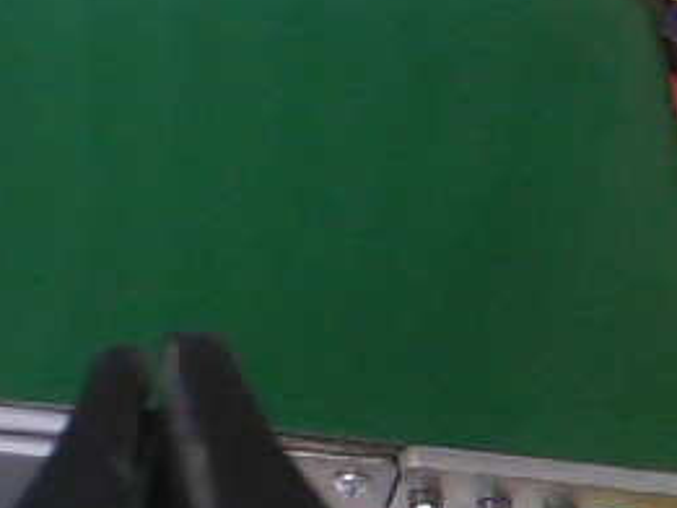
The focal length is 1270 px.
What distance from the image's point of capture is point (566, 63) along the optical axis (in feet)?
1.167

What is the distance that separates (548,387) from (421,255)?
4.1cm

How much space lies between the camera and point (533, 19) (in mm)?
364

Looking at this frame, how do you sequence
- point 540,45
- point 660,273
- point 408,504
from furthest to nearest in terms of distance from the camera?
point 540,45 → point 660,273 → point 408,504

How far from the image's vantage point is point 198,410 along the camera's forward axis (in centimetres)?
9.9

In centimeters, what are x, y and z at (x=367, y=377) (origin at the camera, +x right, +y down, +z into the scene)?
(0.6, 2.7, 29.1)

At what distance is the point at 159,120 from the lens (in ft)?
1.065

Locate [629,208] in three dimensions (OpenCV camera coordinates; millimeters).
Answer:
(70, -12, 329)

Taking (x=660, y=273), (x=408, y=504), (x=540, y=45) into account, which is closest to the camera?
(x=408, y=504)

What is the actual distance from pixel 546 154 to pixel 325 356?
0.280 ft

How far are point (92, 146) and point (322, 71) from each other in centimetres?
6.7

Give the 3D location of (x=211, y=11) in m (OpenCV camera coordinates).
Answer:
(-0.034, -0.067, 0.349)

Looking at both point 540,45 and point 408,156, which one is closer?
point 408,156

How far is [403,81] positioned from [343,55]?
18 mm

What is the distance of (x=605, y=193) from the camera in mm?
331

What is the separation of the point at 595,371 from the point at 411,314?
0.135ft

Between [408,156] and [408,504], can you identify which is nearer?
[408,504]

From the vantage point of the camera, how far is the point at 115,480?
0.290 ft

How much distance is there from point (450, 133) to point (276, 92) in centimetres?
4.6

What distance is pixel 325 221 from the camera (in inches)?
12.34

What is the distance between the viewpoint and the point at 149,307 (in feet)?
0.960

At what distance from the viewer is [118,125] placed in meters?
0.321
